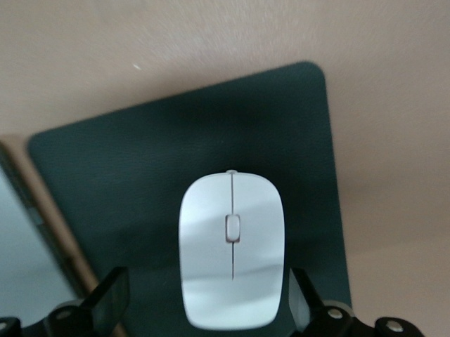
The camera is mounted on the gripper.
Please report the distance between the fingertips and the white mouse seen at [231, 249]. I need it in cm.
Approximately 2.7 cm.
